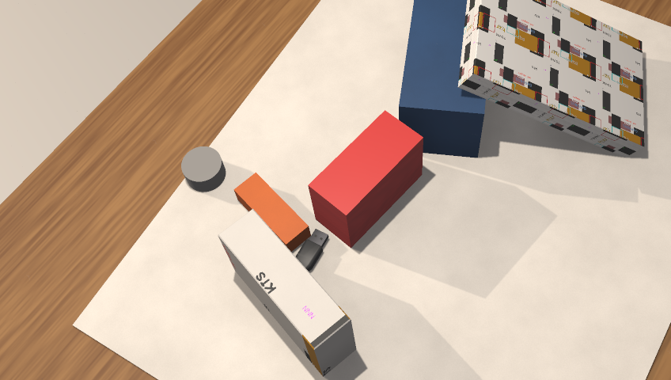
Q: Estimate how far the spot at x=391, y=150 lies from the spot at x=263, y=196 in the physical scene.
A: 11.2 centimetres.
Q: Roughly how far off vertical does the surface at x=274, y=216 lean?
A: 90°.
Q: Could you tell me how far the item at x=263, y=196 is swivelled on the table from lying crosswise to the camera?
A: 49°.
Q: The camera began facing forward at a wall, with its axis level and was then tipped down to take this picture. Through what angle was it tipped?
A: 62°.
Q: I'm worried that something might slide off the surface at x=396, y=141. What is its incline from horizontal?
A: 0°.
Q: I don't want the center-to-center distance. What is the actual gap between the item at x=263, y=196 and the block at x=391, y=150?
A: 1.2 centimetres.
